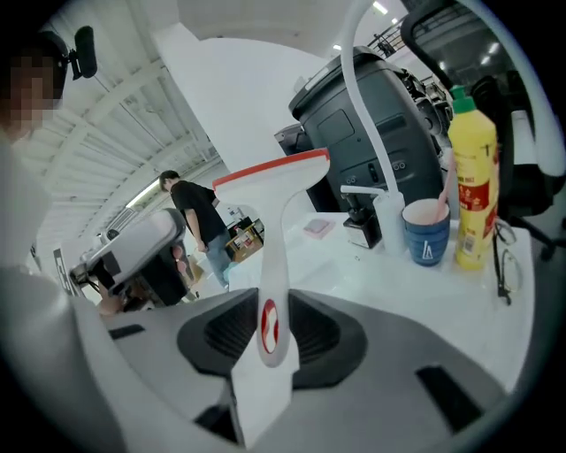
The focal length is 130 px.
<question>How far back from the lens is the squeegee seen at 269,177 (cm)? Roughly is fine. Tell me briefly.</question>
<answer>About 12 centimeters from the camera.</answer>
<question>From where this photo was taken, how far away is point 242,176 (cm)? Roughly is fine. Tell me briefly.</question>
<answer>12 centimeters.</answer>
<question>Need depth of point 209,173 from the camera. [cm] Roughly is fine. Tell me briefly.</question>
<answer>327 centimeters, roughly.</answer>
